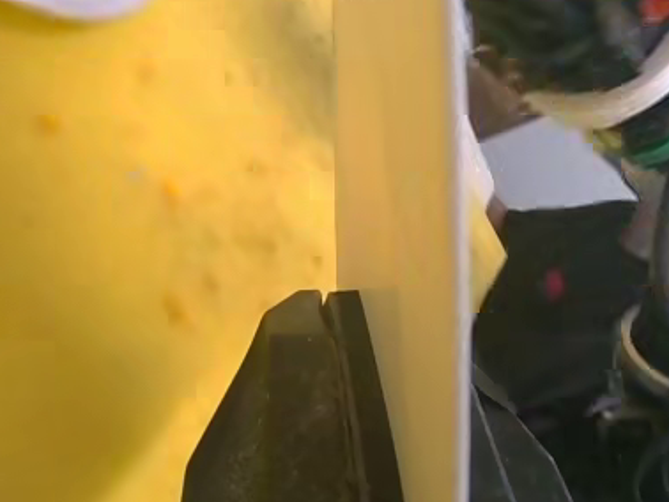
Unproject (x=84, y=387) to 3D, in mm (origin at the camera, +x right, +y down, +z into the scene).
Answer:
(-47, 26, 129)

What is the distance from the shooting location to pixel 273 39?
0.262m

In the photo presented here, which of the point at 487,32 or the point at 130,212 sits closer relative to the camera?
the point at 130,212

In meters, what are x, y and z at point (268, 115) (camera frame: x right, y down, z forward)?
(-0.023, -0.046, 0.235)

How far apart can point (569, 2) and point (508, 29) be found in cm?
1.8

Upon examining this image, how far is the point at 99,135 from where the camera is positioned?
0.159 meters

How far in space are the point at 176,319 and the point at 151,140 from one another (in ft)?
0.156

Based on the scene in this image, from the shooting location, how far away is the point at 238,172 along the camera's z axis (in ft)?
0.679

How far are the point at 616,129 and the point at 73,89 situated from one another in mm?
180

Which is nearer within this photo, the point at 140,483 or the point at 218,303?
the point at 140,483

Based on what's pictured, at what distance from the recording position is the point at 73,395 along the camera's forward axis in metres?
0.126

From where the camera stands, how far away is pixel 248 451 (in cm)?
6.2

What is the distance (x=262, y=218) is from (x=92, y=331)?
8.2 centimetres

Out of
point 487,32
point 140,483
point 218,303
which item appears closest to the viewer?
point 140,483

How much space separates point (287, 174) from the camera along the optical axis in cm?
23.1

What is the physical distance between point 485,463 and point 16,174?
10.8cm

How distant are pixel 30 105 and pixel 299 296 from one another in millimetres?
85

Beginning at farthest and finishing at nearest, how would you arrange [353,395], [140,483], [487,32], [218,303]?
[487,32] > [218,303] > [140,483] > [353,395]

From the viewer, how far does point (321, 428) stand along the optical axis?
64 millimetres

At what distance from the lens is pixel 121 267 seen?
15.0cm

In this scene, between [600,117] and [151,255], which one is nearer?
[151,255]

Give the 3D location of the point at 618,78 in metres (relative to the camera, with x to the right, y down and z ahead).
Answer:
(0.089, -0.054, 0.226)

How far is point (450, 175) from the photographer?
0.052 metres
